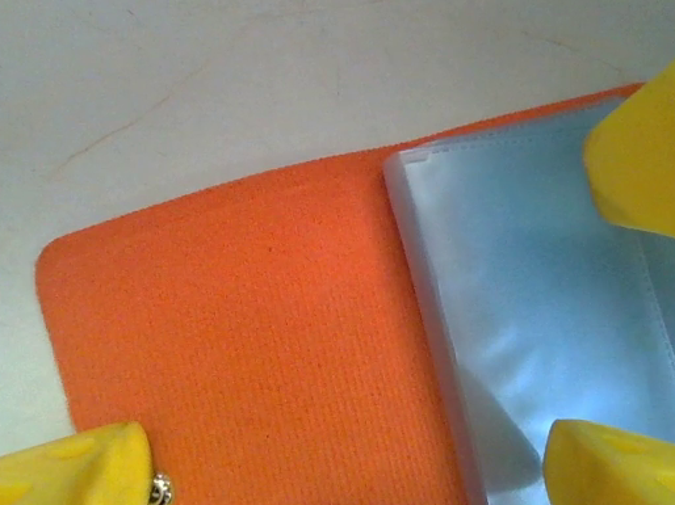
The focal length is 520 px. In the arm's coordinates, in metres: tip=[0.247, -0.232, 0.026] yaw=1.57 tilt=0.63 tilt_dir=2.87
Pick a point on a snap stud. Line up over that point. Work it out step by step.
Snap stud: at (156, 495)
Spot straight below the gripper: (338, 439)
Offset right in the image ≈ -0.034 m
Offset up in the image ≈ -0.009 m
Image right, in the arm's axes = (cos(yaw), sin(yaw)) = (cos(1.57), sin(1.57)) = (0.001, 1.000)
Image up, in the arm's axes = (-sin(yaw), cos(yaw)) = (-1.000, 0.001)
Move = offset right × image right + offset up × image up = -0.034 × (0.001, 1.000) + (-0.009) × (-1.000, 0.001) = (0.009, -0.034) m
Goal = tip + move = (0.247, -0.232) + (0.009, -0.034) = (0.256, -0.266) m
Length of the move = √(0.009² + (-0.034)²) = 0.035 m
Lined up to begin with (within 0.02 m)? 0.035 ≥ 0.02, so no
